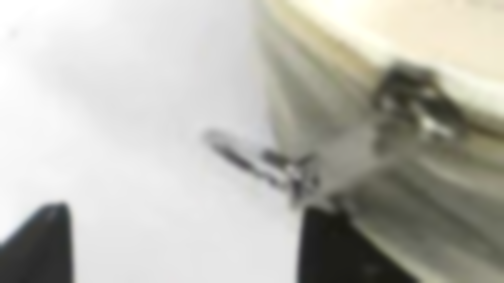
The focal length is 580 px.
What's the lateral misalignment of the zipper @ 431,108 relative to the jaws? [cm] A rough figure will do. 3 right
